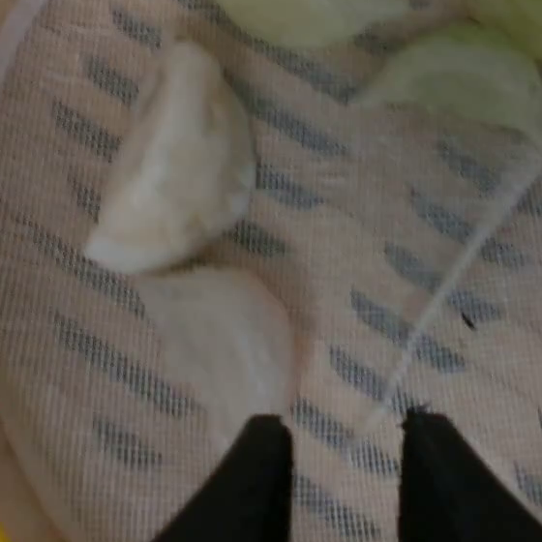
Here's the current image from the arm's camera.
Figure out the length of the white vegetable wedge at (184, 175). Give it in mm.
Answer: 47
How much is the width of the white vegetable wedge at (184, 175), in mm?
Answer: 29
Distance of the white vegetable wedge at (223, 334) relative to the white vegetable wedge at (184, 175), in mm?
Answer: 37
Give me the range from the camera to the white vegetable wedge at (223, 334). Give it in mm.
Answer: 196
